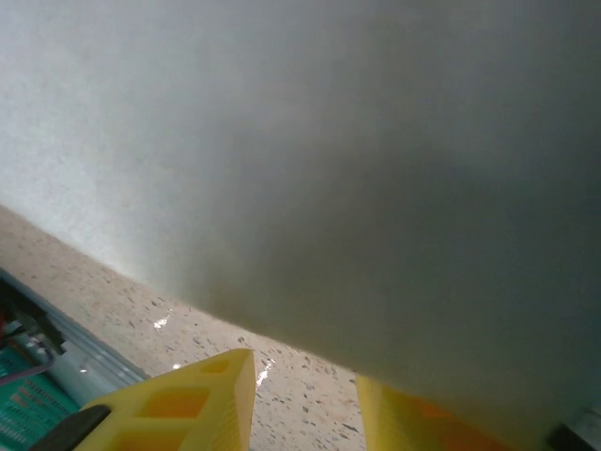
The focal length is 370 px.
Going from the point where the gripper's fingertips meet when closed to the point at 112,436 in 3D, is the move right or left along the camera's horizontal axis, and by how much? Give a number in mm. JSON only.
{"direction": "left", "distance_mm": 30}

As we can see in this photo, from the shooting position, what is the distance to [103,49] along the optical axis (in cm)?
7.4

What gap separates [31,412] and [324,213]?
80.1 centimetres

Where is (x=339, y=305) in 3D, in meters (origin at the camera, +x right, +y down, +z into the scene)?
(0.008, 0.016, 0.076)

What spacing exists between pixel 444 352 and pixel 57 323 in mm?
345

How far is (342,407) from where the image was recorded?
111mm

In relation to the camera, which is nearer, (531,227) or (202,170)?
(531,227)

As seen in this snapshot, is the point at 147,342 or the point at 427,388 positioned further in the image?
the point at 147,342

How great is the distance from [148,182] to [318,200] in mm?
46

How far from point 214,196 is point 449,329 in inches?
2.08

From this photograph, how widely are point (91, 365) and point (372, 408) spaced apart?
345mm

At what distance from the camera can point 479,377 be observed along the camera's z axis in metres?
0.068

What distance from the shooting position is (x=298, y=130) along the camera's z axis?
6.0 cm

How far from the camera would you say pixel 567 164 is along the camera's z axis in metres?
0.043

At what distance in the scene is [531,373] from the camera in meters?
0.062

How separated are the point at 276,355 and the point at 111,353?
0.202 m

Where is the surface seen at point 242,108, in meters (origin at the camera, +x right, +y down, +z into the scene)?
(-0.010, -0.021, 0.064)

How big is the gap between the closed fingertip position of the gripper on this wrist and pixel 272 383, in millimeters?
44

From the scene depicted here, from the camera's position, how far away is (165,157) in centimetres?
8.1

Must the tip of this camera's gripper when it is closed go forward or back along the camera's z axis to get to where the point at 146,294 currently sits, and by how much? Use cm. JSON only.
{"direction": "forward", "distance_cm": 5.5}

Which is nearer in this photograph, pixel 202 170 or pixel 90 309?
pixel 202 170

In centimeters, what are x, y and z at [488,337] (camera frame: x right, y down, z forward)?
(3.2, 1.9, 6.3)

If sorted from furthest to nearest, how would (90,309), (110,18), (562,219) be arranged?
(90,309) > (110,18) > (562,219)

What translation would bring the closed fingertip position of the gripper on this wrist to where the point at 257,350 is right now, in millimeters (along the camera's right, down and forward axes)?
(-16, 5, 28)

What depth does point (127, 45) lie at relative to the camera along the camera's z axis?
0.070 metres

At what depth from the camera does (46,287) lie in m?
0.252

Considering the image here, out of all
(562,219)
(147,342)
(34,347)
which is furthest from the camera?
(34,347)
